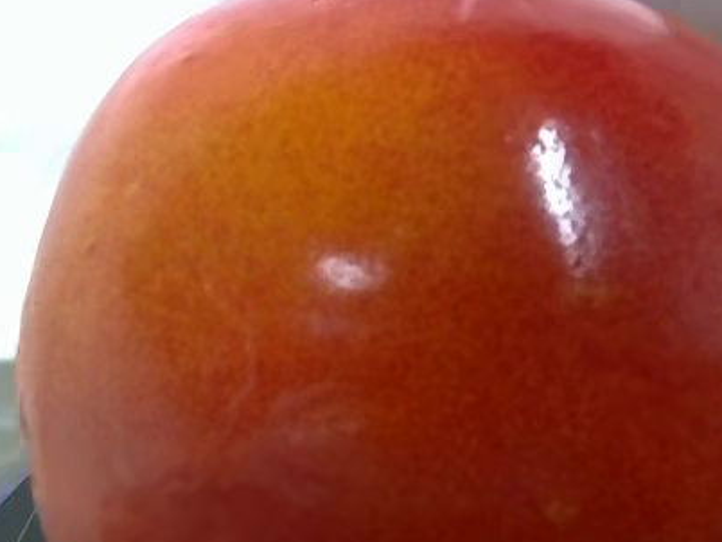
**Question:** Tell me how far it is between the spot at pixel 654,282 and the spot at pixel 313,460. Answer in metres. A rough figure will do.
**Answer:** 0.03 m

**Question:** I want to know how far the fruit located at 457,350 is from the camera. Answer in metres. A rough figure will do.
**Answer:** 0.05 m

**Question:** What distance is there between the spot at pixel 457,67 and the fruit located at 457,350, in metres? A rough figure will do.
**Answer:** 0.02 m

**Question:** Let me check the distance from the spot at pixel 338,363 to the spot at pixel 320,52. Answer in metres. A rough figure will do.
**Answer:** 0.02 m

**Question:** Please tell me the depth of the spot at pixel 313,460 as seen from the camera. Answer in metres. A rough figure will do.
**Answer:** 0.05 m

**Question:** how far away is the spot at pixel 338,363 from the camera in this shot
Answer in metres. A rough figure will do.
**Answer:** 0.05 m

